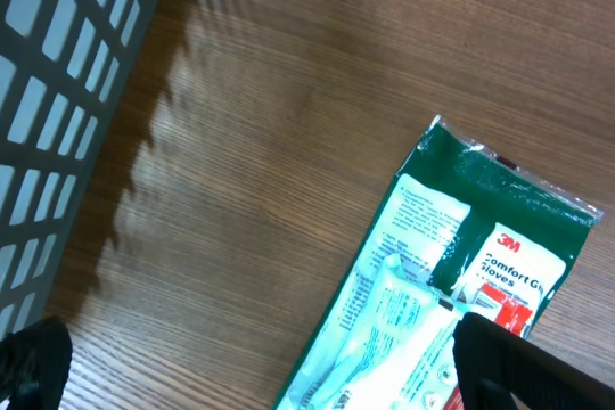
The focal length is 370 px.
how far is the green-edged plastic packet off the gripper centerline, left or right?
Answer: right by 15.1 centimetres
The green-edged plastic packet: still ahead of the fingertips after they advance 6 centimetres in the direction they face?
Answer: yes
